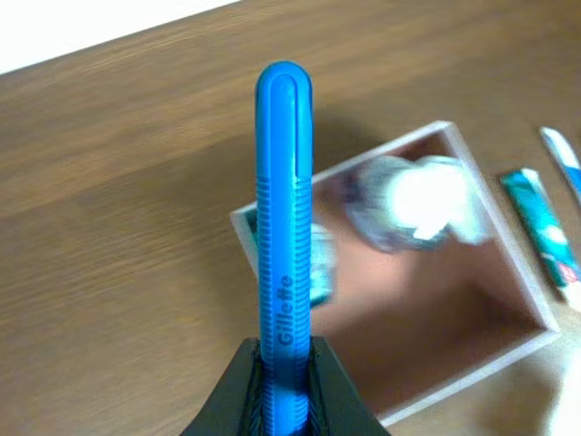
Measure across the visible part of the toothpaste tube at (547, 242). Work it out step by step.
Physical size ≈ 2.9 cm
Opposite edges: (537, 247), (564, 234)
Size in pixels = √((564 − 537)² + (247 − 234)²) = 30 px
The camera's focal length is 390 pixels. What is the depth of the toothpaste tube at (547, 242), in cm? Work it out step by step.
Depth = focal length × physical size / size in pixels = 390 × 2.9 / 30 = 37.7 cm
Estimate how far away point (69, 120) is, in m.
0.41
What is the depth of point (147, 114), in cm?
40.9
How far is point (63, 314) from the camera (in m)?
0.38
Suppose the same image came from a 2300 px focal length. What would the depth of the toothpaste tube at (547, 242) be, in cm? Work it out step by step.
Depth = focal length × physical size / size in pixels = 2300 × 2.9 / 30 = 222.3 cm
